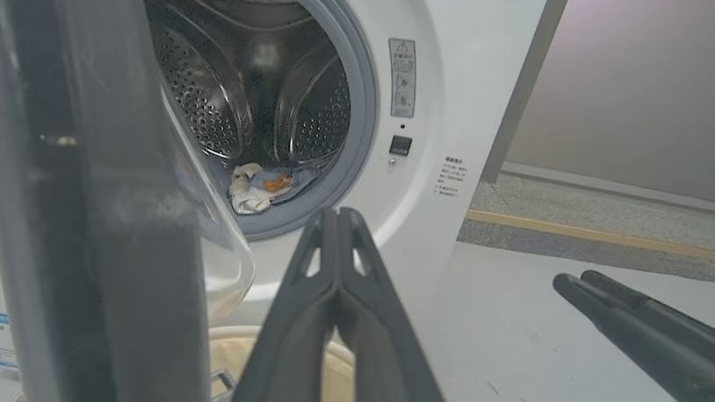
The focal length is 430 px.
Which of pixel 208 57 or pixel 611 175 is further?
pixel 611 175

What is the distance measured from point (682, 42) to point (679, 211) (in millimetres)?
567

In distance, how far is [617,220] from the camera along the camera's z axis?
1319mm

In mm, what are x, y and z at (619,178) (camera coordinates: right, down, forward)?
(881, -74, 1442)

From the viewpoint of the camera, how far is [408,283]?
0.548 meters

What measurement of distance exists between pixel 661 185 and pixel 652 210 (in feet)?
0.330

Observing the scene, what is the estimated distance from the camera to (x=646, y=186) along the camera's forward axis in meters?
1.444

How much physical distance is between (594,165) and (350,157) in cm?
124.3

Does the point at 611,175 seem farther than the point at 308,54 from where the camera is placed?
Yes

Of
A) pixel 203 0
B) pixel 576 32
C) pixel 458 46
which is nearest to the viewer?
pixel 458 46

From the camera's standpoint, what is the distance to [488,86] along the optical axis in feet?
1.405

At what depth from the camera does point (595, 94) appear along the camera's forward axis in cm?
129.6

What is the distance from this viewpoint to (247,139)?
803mm

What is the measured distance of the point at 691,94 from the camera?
1.260m

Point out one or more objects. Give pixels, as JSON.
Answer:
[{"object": "door", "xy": [80, 175]}]

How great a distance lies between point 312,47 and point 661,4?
1.043m

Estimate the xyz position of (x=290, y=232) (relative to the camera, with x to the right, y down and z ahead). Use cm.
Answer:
(-8.2, 3.8, 52.4)

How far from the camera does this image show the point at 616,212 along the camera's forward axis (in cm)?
135.8
